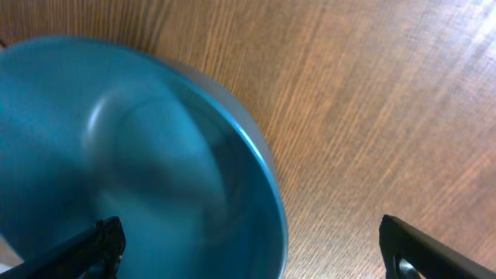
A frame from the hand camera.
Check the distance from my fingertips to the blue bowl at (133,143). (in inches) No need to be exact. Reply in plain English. That's about 5 inches.
